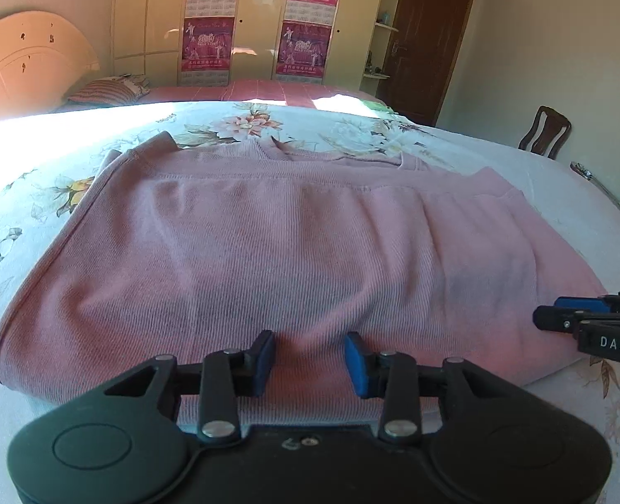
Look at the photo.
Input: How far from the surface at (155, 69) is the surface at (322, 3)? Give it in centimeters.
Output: 142
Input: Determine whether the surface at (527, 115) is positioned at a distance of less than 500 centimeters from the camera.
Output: yes
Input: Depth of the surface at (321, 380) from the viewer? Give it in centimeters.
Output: 15
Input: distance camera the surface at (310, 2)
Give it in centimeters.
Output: 183
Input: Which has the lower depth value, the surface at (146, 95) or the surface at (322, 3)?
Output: surface at (146, 95)
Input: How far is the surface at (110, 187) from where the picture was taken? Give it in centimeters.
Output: 21
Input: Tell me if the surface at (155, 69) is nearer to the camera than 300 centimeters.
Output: yes
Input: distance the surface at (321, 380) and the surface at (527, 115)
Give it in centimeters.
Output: 300
